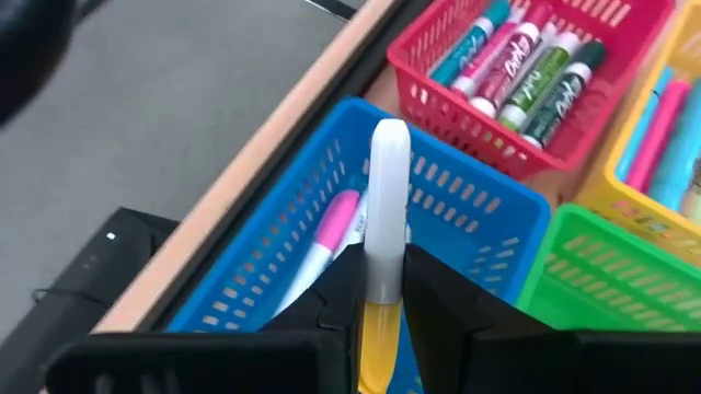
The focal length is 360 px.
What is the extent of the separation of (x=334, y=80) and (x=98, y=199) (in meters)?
1.16

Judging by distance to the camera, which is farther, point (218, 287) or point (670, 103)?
point (670, 103)

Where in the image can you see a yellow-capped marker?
[382, 219]

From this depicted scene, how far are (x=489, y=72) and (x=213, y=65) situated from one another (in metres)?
1.29

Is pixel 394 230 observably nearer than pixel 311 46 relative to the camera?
Yes

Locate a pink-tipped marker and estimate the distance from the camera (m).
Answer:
(326, 246), 0.195 m

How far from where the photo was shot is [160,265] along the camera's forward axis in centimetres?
19.8

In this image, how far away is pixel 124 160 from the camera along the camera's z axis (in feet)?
3.74

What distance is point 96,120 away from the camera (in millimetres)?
1191

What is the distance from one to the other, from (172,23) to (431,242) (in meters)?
1.54

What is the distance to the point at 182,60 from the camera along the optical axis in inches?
50.72

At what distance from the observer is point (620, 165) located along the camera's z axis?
0.666 feet

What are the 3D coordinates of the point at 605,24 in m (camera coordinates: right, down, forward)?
(0.171, -0.119, 0.238)

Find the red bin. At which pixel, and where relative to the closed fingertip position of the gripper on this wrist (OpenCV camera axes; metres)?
(526, 76), offset (0.105, -0.102, 0.125)

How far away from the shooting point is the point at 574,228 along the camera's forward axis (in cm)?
16.6

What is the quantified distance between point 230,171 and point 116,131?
1212 mm

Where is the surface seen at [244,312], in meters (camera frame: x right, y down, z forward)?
(-0.055, 0.057, 0.181)

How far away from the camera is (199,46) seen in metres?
1.31

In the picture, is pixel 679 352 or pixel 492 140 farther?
pixel 492 140

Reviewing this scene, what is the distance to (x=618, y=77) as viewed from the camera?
20.5 cm
